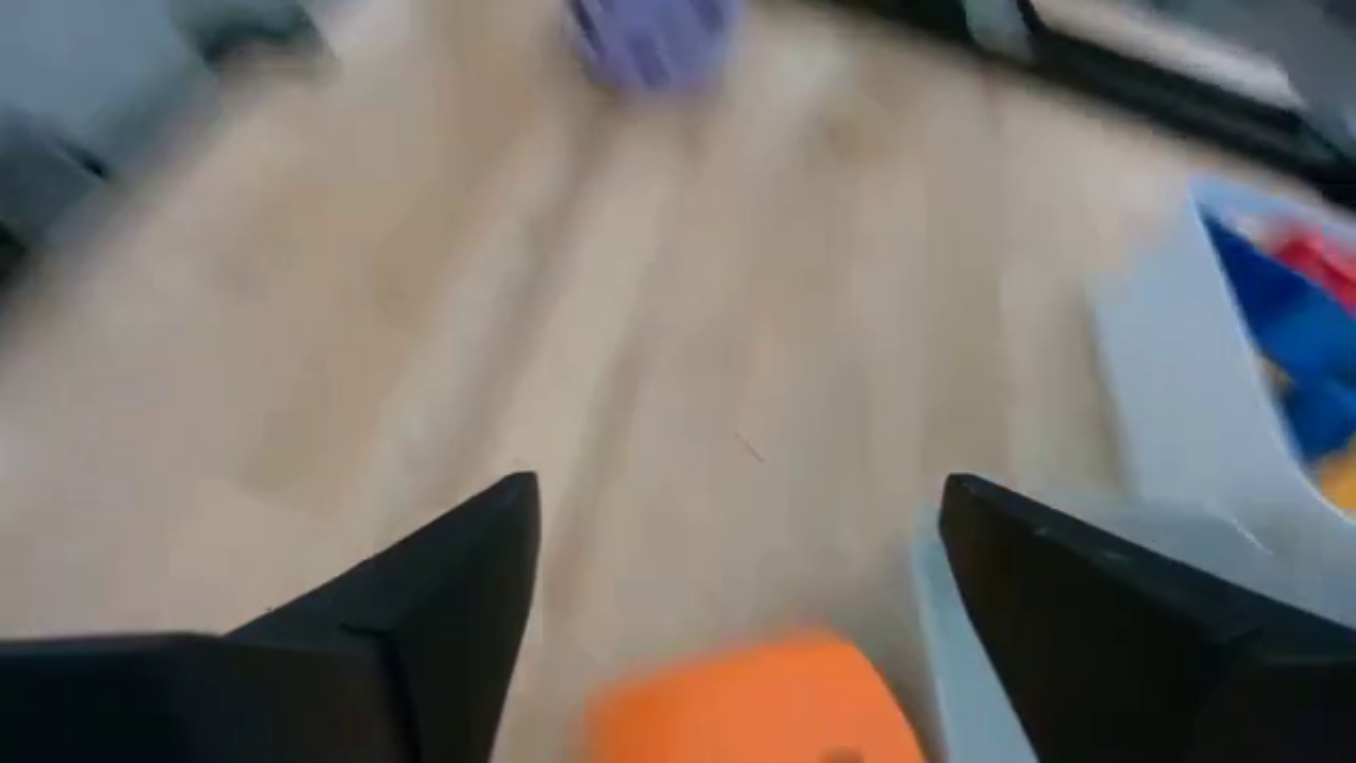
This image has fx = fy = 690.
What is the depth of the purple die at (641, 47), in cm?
40.2
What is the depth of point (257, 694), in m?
0.044
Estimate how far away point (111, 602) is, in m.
0.212
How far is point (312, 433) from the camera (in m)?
0.253
